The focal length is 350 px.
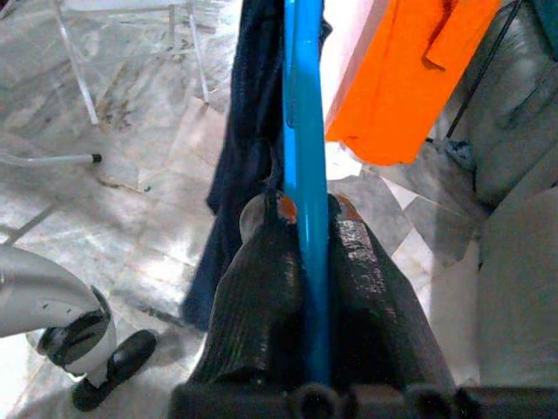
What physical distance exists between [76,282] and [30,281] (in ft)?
0.33

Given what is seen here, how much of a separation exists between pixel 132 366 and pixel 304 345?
767 mm

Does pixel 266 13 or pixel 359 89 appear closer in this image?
pixel 266 13

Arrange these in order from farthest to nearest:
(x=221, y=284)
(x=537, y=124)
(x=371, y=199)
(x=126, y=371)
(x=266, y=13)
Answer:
(x=371, y=199), (x=537, y=124), (x=126, y=371), (x=266, y=13), (x=221, y=284)

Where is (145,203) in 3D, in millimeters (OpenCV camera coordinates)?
(-368, -6, 978)

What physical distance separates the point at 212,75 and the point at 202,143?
0.35 meters

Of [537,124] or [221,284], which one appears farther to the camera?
[537,124]

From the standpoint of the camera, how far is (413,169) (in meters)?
1.20

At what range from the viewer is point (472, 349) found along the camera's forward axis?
0.87 m

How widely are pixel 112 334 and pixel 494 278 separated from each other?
32.11 inches

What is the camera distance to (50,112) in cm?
112.9

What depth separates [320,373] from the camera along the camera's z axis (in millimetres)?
64

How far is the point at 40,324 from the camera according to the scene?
38.2cm

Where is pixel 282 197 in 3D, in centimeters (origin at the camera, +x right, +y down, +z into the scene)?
(0.1, -0.2, 8.0)

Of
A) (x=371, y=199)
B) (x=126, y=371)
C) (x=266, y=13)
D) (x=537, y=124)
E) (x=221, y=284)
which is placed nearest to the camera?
(x=221, y=284)

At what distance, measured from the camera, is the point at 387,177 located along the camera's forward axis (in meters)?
1.17

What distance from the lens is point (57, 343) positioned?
1.423 feet

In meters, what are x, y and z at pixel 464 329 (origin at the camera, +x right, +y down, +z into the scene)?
(0.470, 0.313, 0.893)

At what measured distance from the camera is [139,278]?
2.834ft

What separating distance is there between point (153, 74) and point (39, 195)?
1.944 feet

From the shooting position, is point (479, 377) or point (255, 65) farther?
point (479, 377)

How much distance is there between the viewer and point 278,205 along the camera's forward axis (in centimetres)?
7.7

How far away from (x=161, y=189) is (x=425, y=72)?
736mm
